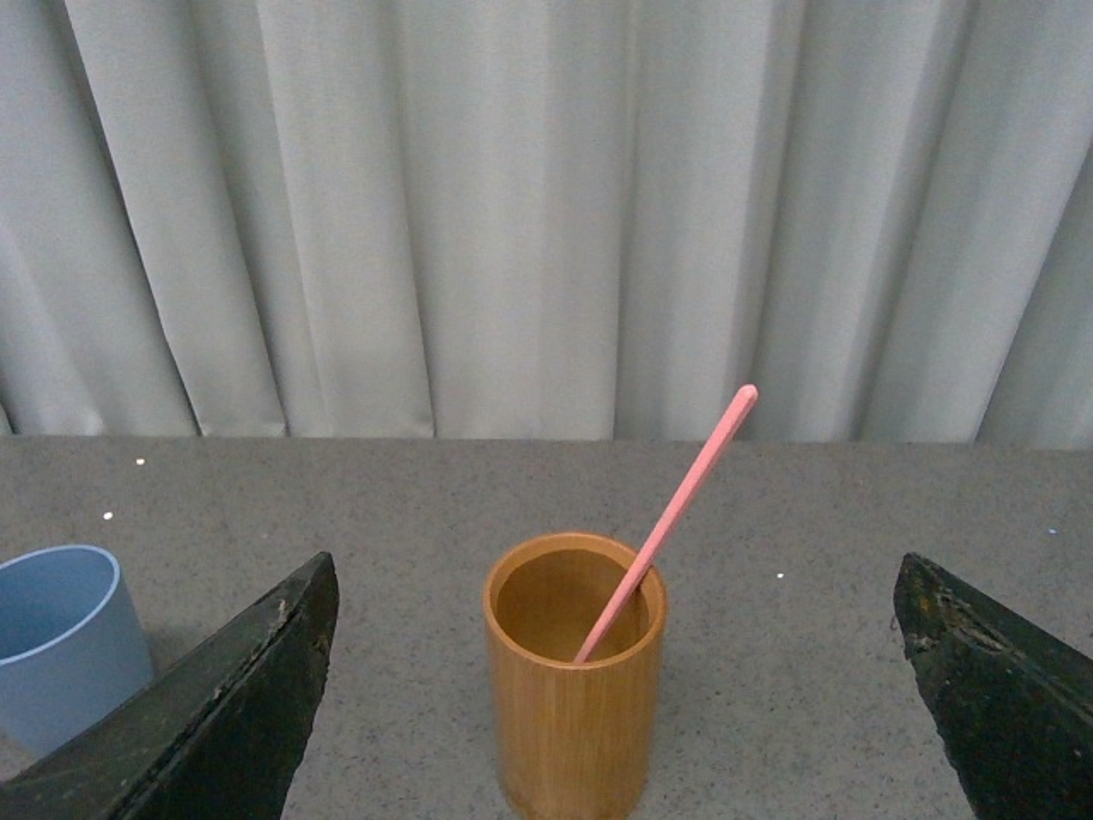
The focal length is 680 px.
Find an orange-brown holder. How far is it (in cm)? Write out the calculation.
Location: (576, 692)
Opposite edges: (492, 676), (656, 676)
Apparent span = 656 - 492 = 164 px
Real span: about 7.0 cm
Depth = focal length * real span / apparent span = 680 * 7.0 / 164 = 29.0 cm
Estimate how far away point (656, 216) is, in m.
0.569
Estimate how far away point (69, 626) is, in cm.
37.5
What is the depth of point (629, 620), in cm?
32.5
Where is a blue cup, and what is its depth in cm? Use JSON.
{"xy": [60, 641], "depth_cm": 31.1}
